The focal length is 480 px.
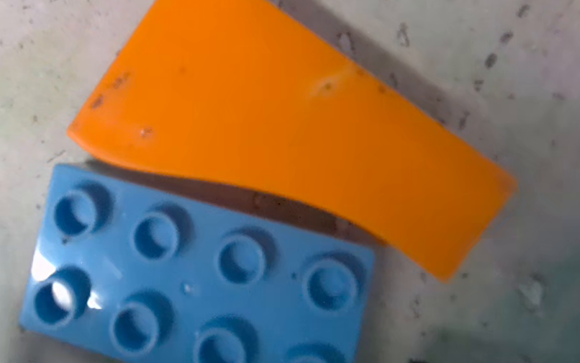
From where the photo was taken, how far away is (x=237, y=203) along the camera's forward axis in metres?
0.107

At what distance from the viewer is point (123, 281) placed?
0.303 feet

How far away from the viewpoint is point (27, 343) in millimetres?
110

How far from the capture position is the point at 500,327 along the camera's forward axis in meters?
0.123

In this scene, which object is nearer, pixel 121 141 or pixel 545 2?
pixel 121 141

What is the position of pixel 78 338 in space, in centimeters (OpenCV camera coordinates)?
(-4.1, 2.9, 9.2)

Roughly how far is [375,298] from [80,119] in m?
0.074

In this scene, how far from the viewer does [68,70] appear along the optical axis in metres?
0.107

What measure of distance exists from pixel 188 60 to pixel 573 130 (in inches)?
3.38

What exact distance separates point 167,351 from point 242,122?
0.044 metres

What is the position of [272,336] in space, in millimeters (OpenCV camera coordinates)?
(-5, 26, 97)

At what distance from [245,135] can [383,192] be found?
0.023 metres

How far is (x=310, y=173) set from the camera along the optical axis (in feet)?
0.278

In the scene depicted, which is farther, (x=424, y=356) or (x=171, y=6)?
(x=424, y=356)

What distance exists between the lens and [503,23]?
120 millimetres

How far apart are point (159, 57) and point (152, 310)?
0.142 feet

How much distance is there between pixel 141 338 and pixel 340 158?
1.91 inches

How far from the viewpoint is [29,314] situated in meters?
0.091

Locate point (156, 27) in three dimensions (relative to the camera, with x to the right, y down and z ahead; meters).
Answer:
(-0.023, -0.025, 0.079)

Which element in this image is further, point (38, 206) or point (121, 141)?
point (38, 206)

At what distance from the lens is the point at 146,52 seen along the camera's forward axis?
79mm
